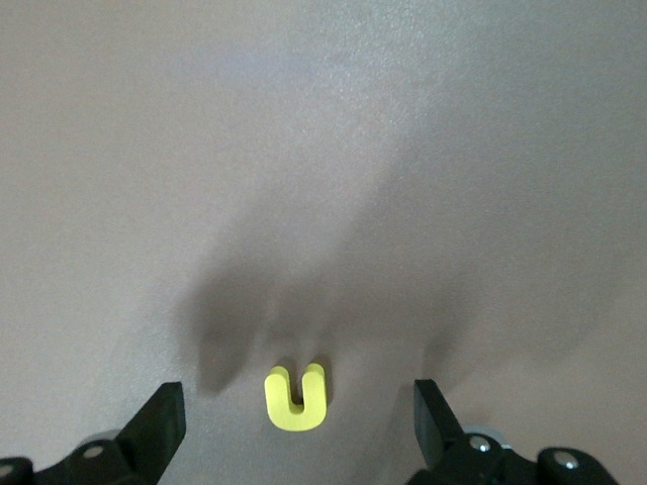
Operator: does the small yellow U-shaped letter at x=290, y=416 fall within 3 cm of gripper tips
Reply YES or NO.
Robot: YES
